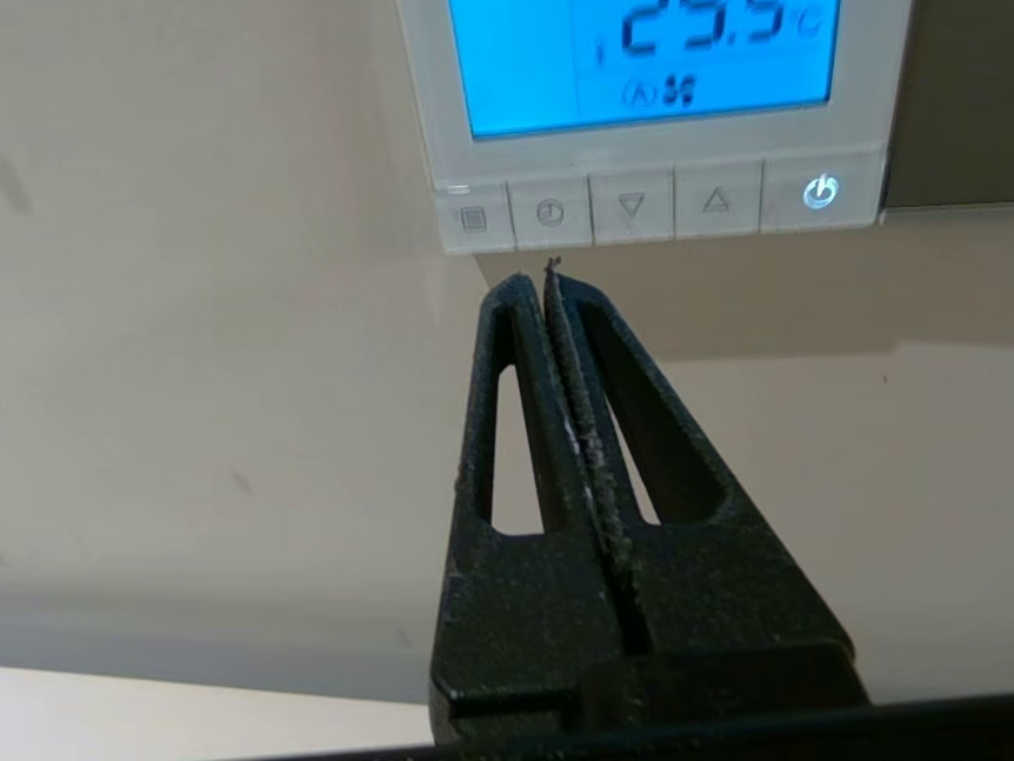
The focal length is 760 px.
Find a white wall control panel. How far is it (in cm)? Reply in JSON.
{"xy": [664, 149], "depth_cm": 13.4}
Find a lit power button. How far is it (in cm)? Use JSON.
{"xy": [819, 193], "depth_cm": 13.2}
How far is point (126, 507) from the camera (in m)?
0.25
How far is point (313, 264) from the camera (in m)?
0.18
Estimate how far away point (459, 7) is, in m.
0.13
